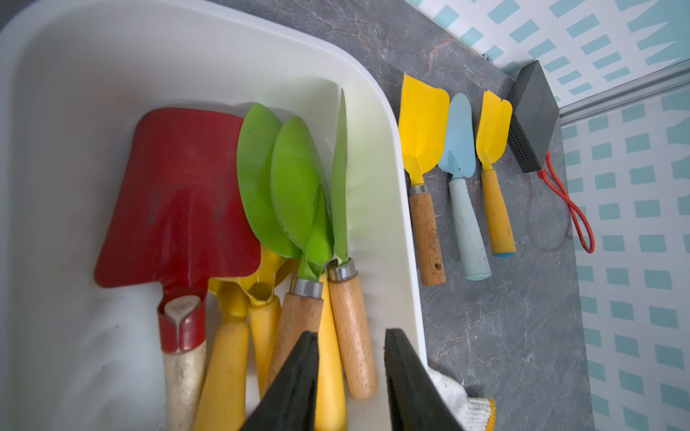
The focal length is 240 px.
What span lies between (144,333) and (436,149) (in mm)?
269

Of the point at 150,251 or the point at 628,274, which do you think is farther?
the point at 628,274

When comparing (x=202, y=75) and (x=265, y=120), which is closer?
(x=202, y=75)

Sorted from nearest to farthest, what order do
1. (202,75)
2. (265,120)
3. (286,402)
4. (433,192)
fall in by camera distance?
(286,402), (202,75), (265,120), (433,192)

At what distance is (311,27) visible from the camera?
0.676 feet

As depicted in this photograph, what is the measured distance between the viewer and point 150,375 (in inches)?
5.01

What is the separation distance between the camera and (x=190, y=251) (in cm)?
11.7

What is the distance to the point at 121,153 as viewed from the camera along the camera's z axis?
132 mm

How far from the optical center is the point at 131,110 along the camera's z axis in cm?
13.6

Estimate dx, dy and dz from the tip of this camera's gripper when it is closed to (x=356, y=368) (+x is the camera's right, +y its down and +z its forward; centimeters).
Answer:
(0.5, 4.1, 5.1)

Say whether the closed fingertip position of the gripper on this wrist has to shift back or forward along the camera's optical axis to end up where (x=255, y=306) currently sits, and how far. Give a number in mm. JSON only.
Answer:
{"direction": "forward", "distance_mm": 37}

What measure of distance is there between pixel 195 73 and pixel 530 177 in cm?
47.5

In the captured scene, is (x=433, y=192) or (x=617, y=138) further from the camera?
(x=617, y=138)

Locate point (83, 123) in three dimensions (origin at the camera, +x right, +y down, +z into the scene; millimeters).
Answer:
(-137, -41, 124)

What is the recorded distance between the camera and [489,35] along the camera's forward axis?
0.370m

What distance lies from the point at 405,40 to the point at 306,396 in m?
0.312

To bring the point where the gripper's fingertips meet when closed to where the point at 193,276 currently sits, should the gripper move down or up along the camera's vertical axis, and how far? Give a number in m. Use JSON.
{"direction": "up", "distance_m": 0.020}

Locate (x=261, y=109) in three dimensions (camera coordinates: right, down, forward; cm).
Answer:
(-5.7, -6.1, 15.8)

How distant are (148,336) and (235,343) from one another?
4.9 centimetres

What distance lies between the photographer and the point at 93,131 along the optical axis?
4.98 inches

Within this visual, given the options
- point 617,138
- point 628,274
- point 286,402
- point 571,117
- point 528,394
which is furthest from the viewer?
point 571,117

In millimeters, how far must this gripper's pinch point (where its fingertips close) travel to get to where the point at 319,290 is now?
42

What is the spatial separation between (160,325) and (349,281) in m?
0.093

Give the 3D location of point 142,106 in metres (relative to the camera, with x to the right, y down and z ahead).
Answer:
(-0.118, -0.055, 0.138)

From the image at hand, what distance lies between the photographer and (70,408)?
0.112m

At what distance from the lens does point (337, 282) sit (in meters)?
0.145

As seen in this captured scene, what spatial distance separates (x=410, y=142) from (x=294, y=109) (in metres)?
0.123
